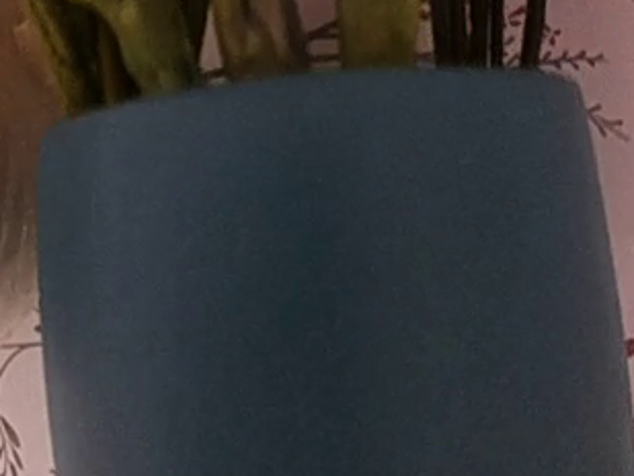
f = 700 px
<question>Which has more distance from the camera: the surface at [450, 216] or the surface at [542, 15]?</question>
<answer>the surface at [542, 15]</answer>
<question>By what amount is the surface at [29, 468] deeper than the surface at [583, 431]?</question>
<answer>around 86 millimeters</answer>
<question>Camera-to-surface at [267, 105] range?</question>
<answer>around 62 millimeters</answer>
<question>Depth order question: does the surface at [171, 124] come after the surface at [509, 25] going away from the camera? Return a boolean.</question>
<answer>false</answer>
<question>Find the distance between the surface at [509, 25] and the surface at [542, 15].</question>
<answer>around 7 millimeters</answer>
<question>What's the length of the vector from the surface at [267, 105] to the surface at [29, 468]?</question>
<answer>around 131 millimeters</answer>
